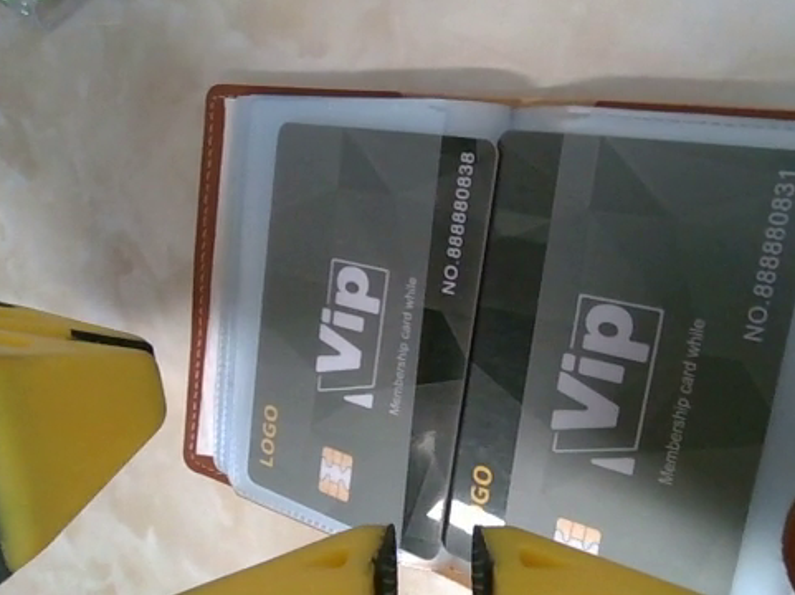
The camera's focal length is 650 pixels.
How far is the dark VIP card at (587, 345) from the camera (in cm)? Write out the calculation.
Physical size ≈ 5.1 cm
Edges: (478, 328), (777, 376)
Size in pixels = √((777 − 478)² + (376 − 328)²) = 303 px
Distance from the camera = focal length × physical size / size in pixels = 650 × 5.1 / 303 = 10.9 cm
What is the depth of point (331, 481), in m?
0.146
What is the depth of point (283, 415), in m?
0.152
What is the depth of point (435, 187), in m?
0.127
